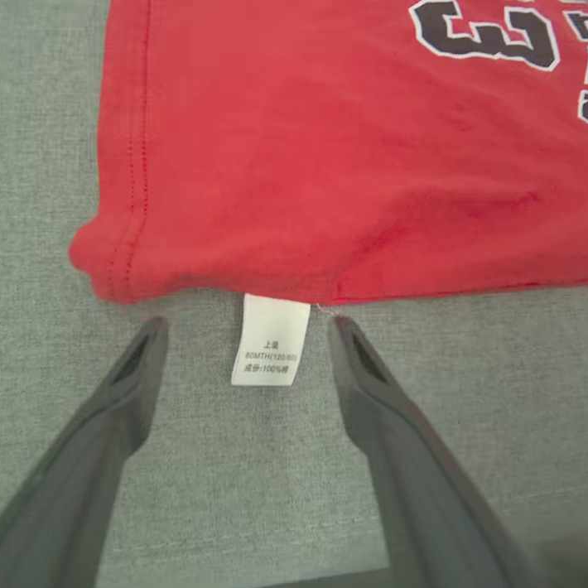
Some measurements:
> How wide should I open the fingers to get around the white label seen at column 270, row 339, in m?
0.024
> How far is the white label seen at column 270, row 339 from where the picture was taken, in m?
0.149
